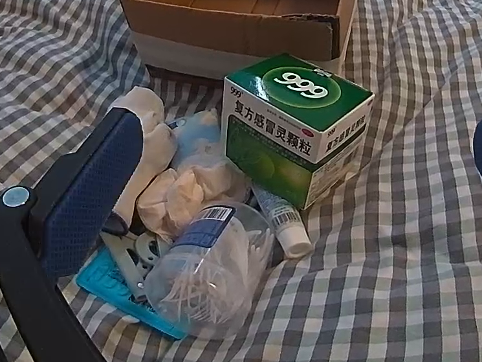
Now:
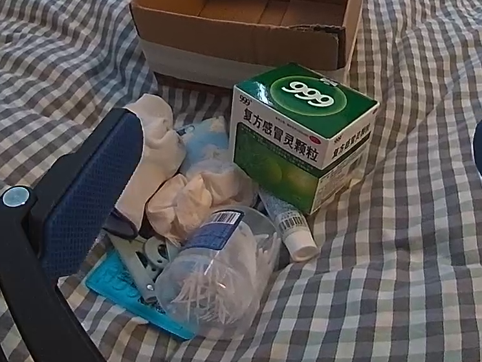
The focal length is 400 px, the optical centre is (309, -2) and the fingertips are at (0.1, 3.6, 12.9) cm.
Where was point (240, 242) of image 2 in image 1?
[231, 239]
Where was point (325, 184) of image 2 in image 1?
[319, 178]
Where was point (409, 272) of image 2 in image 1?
[406, 270]
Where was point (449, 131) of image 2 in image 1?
[447, 122]
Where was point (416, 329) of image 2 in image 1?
[413, 330]
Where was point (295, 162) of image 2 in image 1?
[288, 155]
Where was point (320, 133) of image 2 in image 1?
[313, 125]
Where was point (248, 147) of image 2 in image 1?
[240, 140]
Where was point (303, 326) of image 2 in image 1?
[296, 326]
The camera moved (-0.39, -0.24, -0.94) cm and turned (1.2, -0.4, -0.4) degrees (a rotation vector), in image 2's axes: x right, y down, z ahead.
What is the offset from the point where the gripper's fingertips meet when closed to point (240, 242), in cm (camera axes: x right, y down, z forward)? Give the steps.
Same point in image 1: (231, 239)
Lens distortion: too large to triangulate
Depth by eye ≈ 22.4 cm
Right of the camera ≈ -4.5 cm
Down from the camera ≈ 16.0 cm
From the fingertips = (right, down, depth) − fingertips = (-4.5, 16.0, 22.4) − (0.1, 3.6, 12.9) = (-4.6, 12.4, 9.5) cm
Between the fingers? no
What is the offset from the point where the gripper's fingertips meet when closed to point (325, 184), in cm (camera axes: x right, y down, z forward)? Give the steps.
Same point in image 1: (319, 178)
Lens distortion: too large to triangulate
Depth by eye ≈ 27.1 cm
Right of the camera ≈ 1.2 cm
Down from the camera ≈ 13.6 cm
From the fingertips = (right, down, depth) − fingertips = (1.2, 13.6, 27.1) − (0.1, 3.6, 12.9) = (1.1, 10.0, 14.2) cm
Between the fingers? no
